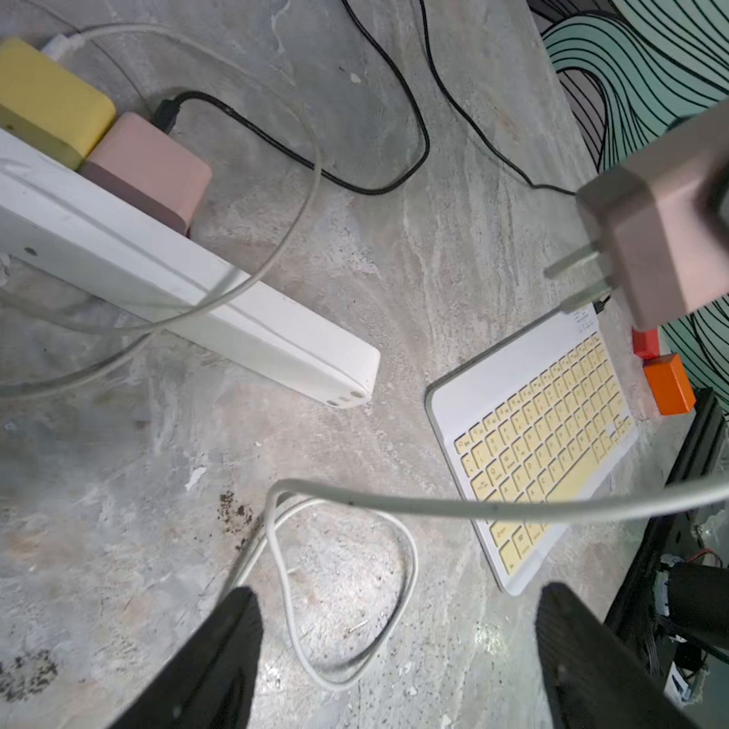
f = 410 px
Prompt: Which side of the pink charger block at (135,163), left or right in the camera view, faces away from the white power strip at (273,342)?
Response: Left

Prompt: If someone wants the gripper to touch the pink charger block at (135,163), which way, left or right, should they move it in the camera's view?
Response: Left

Prompt: If the white power strip at (273,342) and the yellow adapter at (18,87) traded places in a tray, with the yellow adapter at (18,87) moving to where the white power strip at (273,342) is, which way in the image would the yellow adapter at (18,87) move, left or right?
Response: Right

Prompt: Cropping away the half of the image with the part of the yellow keyboard at (533,451), which half would be kept, left or right?
Response: Left

Prompt: Going by the picture, should the yellow adapter at (18,87) be shifted right or left to make it less off-centre?
Response: Right

